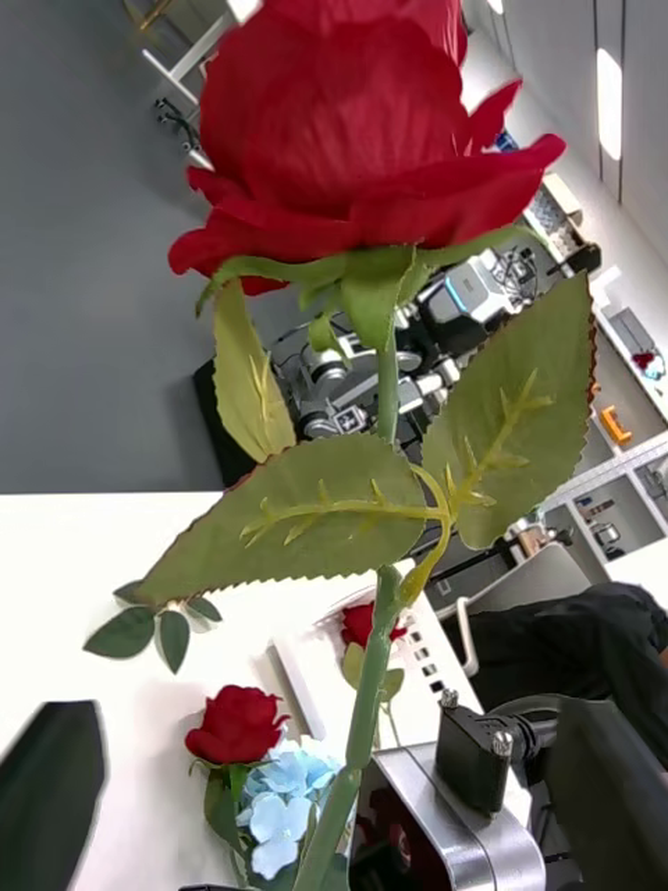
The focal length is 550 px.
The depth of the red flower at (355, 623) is 73 centimeters.
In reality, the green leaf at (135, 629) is 4 centimeters wide.
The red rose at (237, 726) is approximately 7 centimeters in width.
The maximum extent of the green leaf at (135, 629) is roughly 6 centimeters.
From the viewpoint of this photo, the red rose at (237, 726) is 45 centimeters away.
